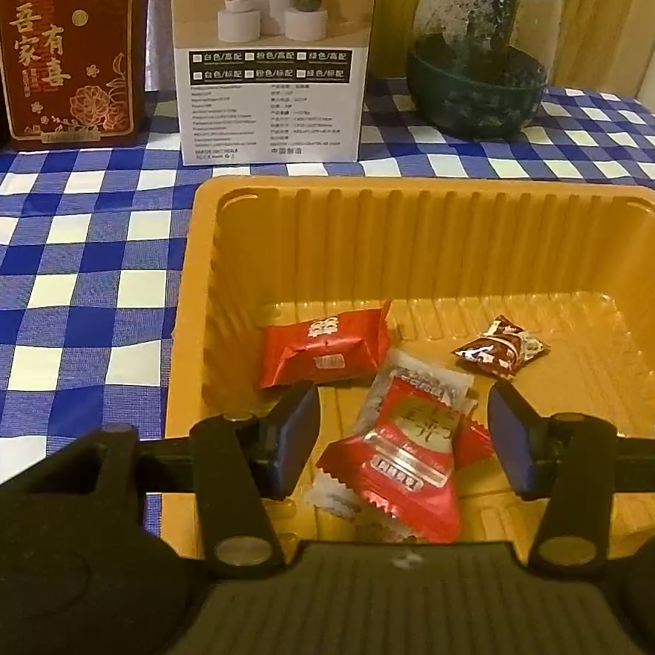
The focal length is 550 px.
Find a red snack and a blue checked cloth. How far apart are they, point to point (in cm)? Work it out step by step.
Red snack: at (344, 346), depth ≈ 23.9 cm
Blue checked cloth: at (2, 305), depth ≈ 24.4 cm
Offset across the image ≈ 19.6 cm
Depth offset = 24.4 - 23.9 = 0.5 cm
Total distance = √(offset across the image² + depth offset²) = √(19.6² + 0.5²) = 19.6 cm
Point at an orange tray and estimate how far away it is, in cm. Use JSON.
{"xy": [604, 272], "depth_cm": 33.1}
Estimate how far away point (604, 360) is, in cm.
29.7
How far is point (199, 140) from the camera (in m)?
0.368
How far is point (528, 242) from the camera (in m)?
0.308
